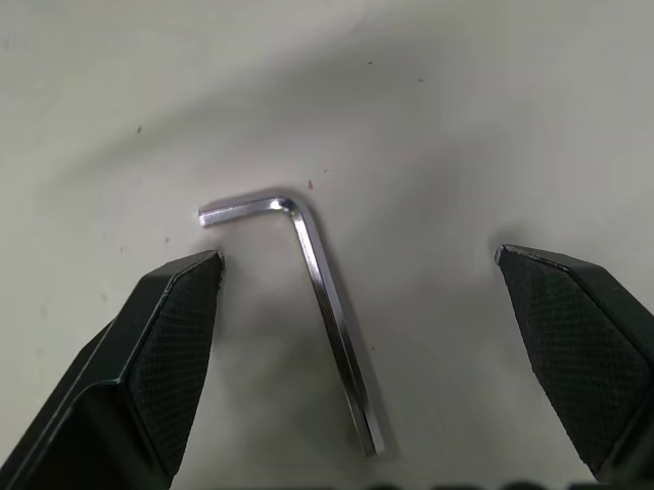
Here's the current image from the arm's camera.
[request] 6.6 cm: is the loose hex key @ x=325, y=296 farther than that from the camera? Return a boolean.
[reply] true
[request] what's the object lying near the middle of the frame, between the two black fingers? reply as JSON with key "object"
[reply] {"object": "hex key"}
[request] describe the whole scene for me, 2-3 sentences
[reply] A shiny metal hex key lies on a pale, slightly speckled surface, between two black gripper fingers that come in from the left and right. The fingers have textured inner pads and are open, not touching the key. Soft shadows fall across the surface.
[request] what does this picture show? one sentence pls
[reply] An L-shaped metal hex key lying on a light surface between the open black fingers of a gripper.
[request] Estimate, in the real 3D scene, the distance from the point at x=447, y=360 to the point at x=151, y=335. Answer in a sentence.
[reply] It's about 7.3 cm.
